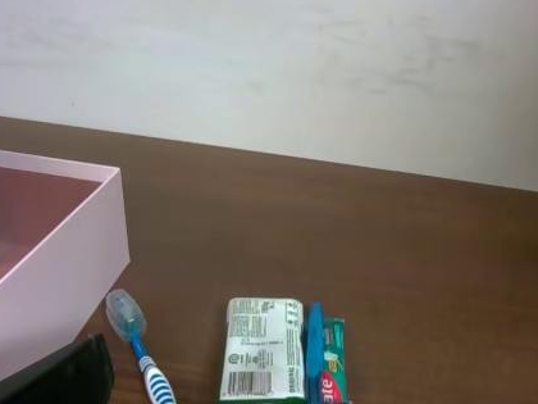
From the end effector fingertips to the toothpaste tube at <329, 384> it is 179 mm.
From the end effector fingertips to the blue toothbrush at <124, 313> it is 238 mm.
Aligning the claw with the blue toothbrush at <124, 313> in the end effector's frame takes 131 mm to the left and 120 mm down.
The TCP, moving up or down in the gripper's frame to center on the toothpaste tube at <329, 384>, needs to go 137 mm down.
